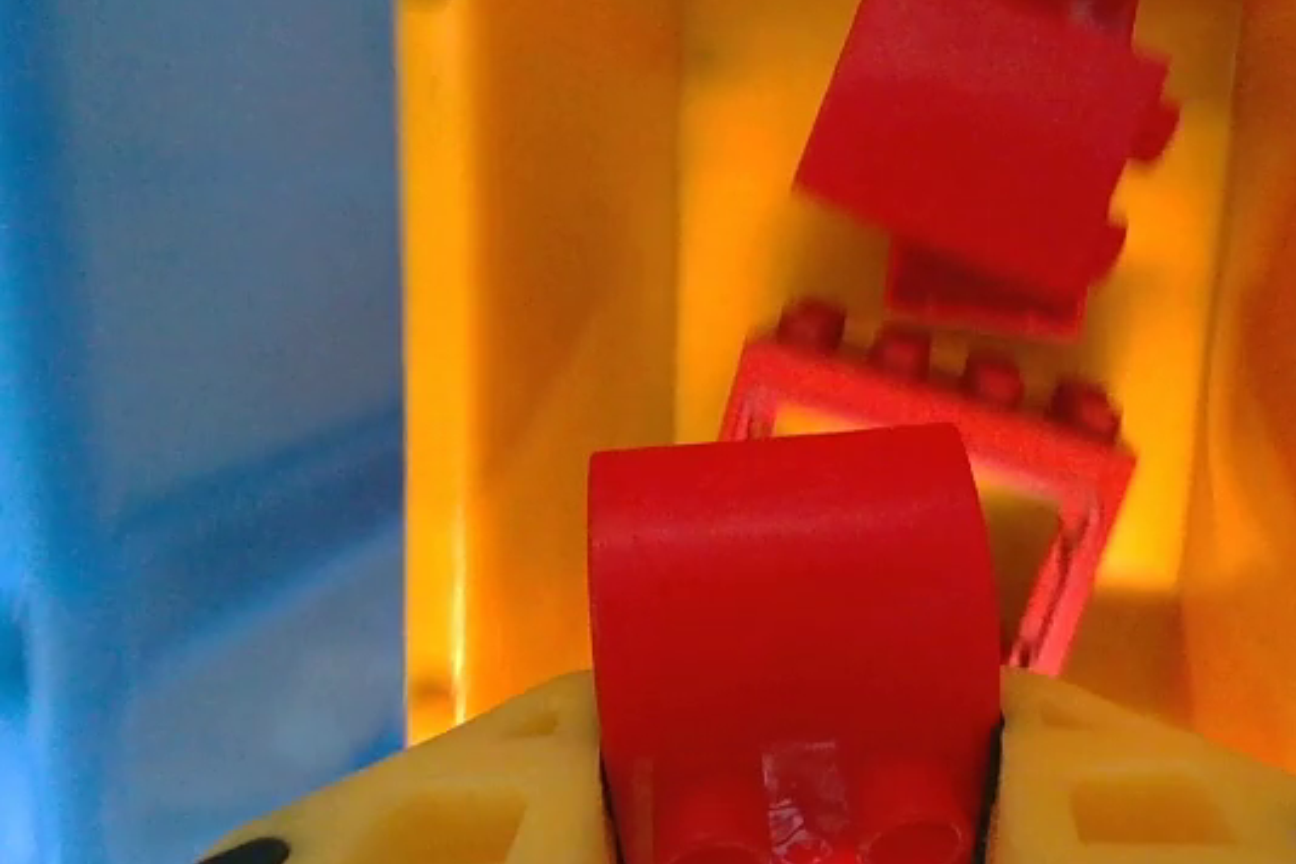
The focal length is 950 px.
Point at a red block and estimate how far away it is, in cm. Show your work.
Position in the image: (794, 612)
Edge pixels: (599, 707), (996, 677)
Span in the image = sqrt((996 - 599)^2 + (707 - 677)^2) = 398 px
Real span: about 3.0 cm
Depth = focal length * real span / span in the image = 950 * 3.0 / 398 = 7.2 cm
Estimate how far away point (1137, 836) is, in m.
0.068
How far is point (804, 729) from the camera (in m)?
0.070
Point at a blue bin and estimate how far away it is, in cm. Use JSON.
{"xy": [202, 423], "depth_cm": 10.7}
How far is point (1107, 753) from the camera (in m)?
0.073
